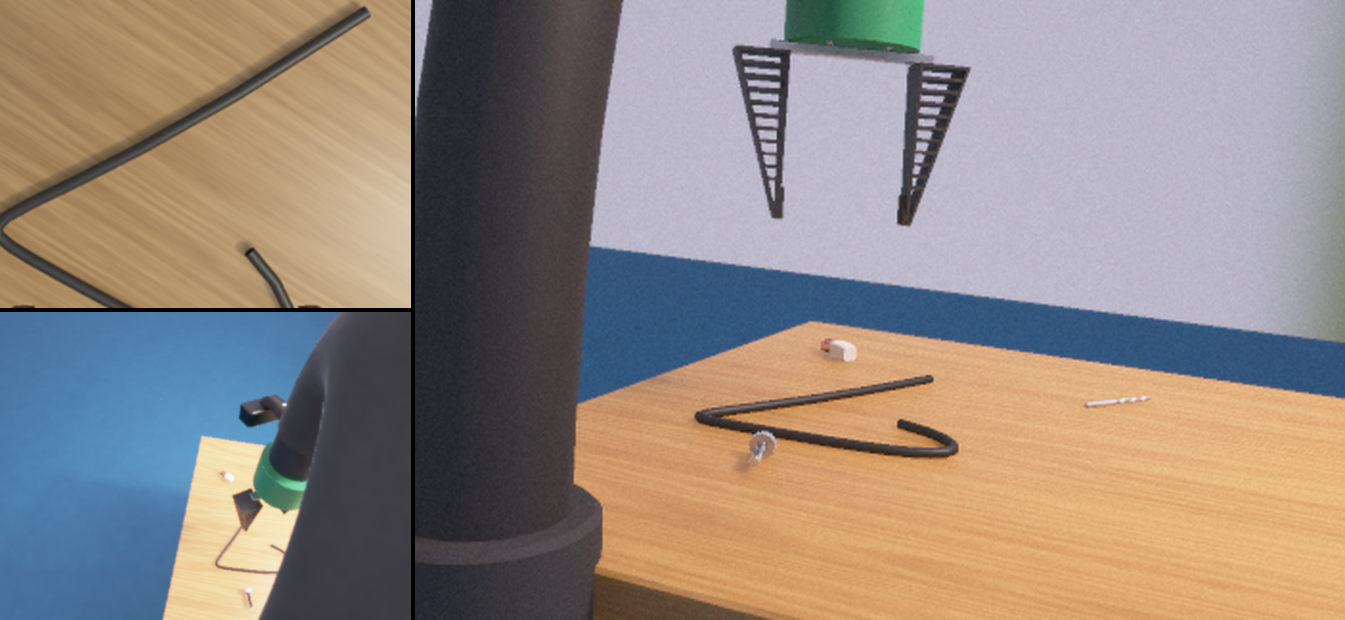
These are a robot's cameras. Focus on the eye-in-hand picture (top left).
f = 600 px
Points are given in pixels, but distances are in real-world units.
### If I drew a straight line from the spot at <131, 238> to the spot at <147, 129>, how long would it be?
53 mm

### what is distance of the spot at <201, 86> to the camera
279 mm

### Is the spot at <131, 238> in excess of 500 mm from the lens? Write 1 for yes and 0 for no.
0

### Say the depth of the spot at <138, 152>.
276 mm

### For this image, determine the depth of the spot at <147, 129>.
281 mm

### how far is the spot at <138, 152> from the spot at <277, 253> in real life
84 mm

